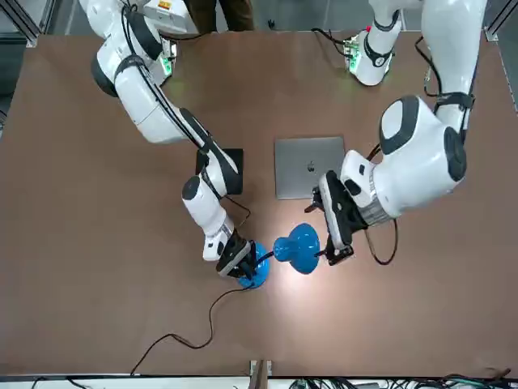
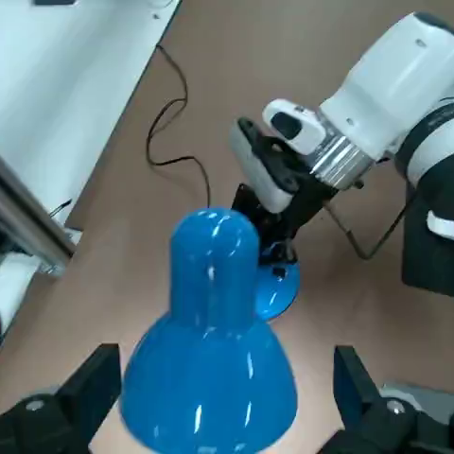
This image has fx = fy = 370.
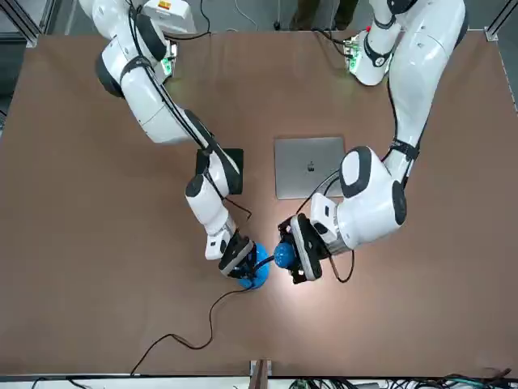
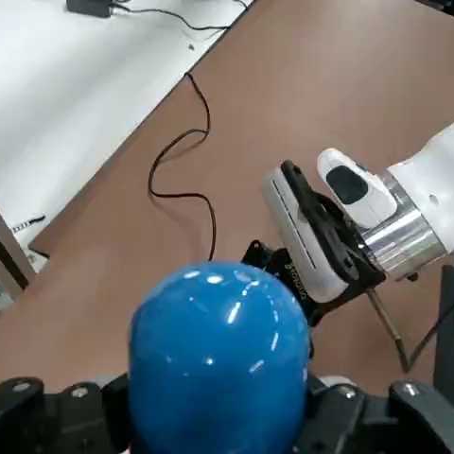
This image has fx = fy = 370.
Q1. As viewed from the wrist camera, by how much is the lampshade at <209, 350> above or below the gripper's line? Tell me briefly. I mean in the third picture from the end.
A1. 0.2 inches up in the tool frame.

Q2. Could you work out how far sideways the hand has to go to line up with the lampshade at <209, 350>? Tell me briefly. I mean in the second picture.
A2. About 0.3 inches left.

